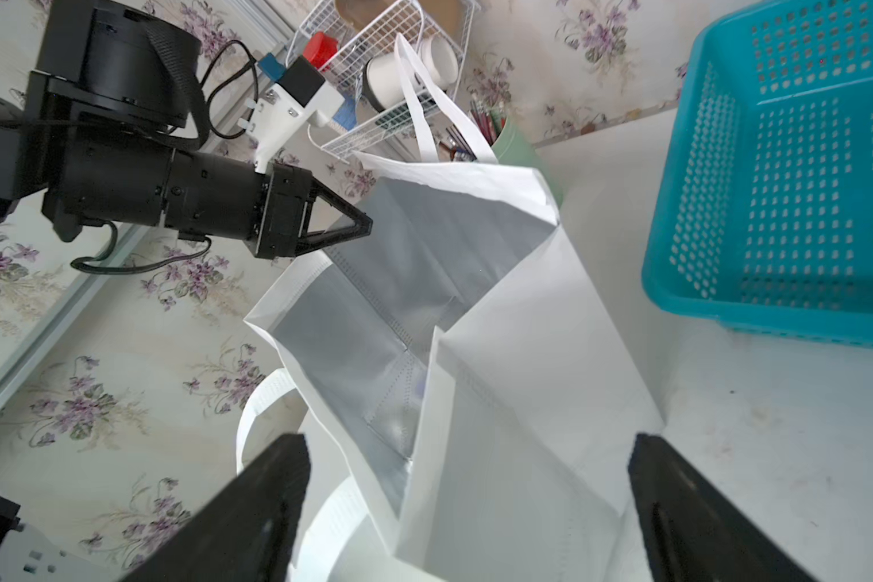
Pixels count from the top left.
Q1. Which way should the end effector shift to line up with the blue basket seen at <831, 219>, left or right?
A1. Right.

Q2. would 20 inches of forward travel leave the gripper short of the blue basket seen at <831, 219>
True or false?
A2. False.

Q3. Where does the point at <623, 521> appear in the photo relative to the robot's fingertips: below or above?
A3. Below.

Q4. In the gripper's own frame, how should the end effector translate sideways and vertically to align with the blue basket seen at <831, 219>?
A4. Right: 13.2 inches and down: 2.3 inches.

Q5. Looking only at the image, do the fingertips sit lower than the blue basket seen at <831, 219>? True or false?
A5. True.

